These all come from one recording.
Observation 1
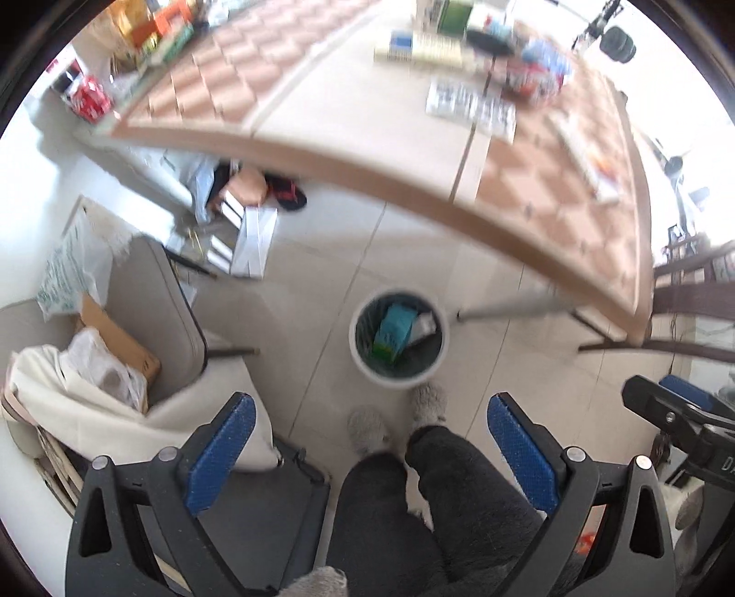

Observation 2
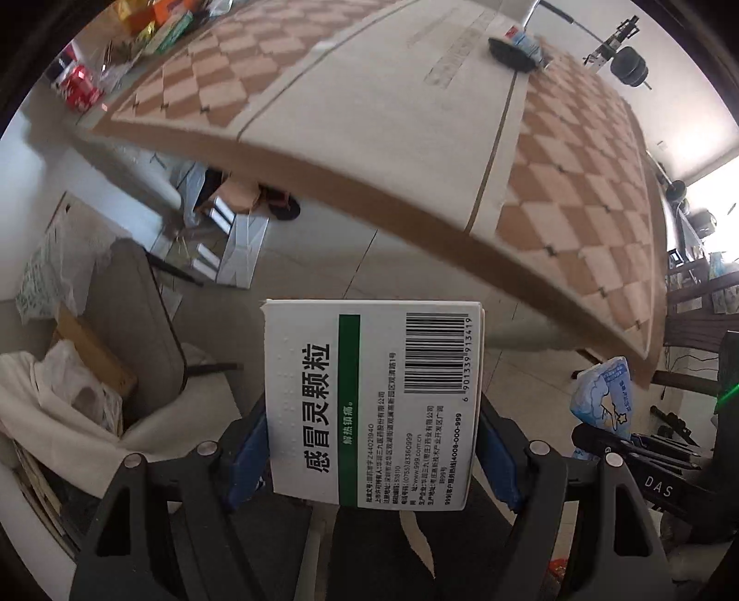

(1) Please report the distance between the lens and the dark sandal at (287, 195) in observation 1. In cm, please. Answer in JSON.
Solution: {"value_cm": 92.7}
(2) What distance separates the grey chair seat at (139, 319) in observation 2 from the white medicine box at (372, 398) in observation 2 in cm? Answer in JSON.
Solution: {"value_cm": 59.3}
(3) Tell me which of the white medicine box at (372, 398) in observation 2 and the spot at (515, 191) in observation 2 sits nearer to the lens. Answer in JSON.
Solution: {"value": "white medicine box at (372, 398) in observation 2"}
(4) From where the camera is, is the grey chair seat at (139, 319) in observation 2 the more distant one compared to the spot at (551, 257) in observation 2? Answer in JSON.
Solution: {"value": true}
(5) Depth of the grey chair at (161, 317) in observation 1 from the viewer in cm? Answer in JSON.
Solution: {"value_cm": 45.8}
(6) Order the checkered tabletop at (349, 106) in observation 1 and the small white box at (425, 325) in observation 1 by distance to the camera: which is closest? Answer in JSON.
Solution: {"value": "checkered tabletop"}
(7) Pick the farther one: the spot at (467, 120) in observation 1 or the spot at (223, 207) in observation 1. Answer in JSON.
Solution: {"value": "spot at (223, 207) in observation 1"}
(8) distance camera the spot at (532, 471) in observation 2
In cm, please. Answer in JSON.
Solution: {"value_cm": 6.5}
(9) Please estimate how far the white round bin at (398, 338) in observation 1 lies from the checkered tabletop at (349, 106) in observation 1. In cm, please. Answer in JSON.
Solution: {"value_cm": 61.3}
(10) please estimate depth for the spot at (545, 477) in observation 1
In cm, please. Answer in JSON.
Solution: {"value_cm": 5.9}
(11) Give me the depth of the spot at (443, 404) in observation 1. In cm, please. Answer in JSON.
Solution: {"value_cm": 86.5}
